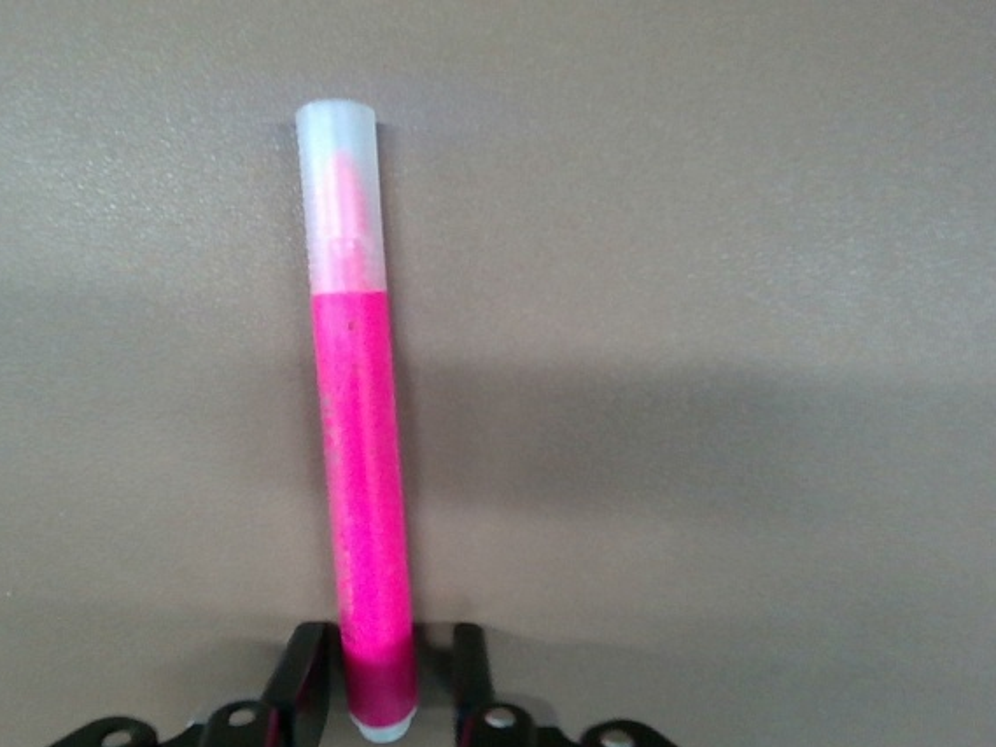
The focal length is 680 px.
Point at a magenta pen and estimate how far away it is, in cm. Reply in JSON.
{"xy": [336, 130], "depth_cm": 12.8}
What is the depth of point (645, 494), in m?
0.152
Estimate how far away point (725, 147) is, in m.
0.140
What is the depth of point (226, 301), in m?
0.144
